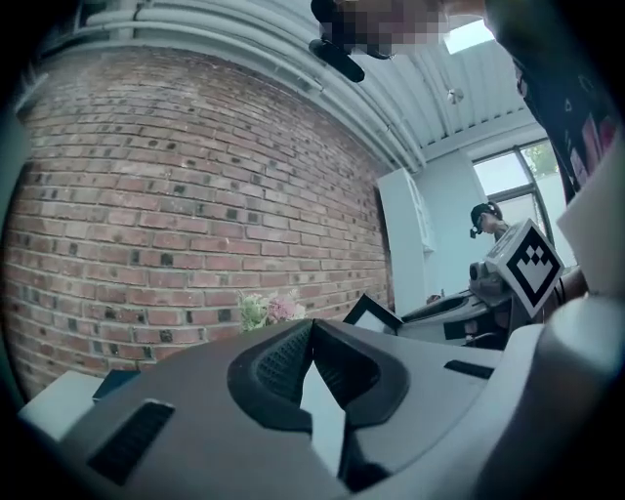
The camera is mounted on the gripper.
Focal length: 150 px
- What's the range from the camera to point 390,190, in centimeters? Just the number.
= 117.1
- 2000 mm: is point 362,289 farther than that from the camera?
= No.
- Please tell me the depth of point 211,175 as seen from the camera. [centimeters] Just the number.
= 47.3
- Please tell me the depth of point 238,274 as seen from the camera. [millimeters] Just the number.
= 492
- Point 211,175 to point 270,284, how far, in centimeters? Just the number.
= 49.1
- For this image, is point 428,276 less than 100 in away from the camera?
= Yes.
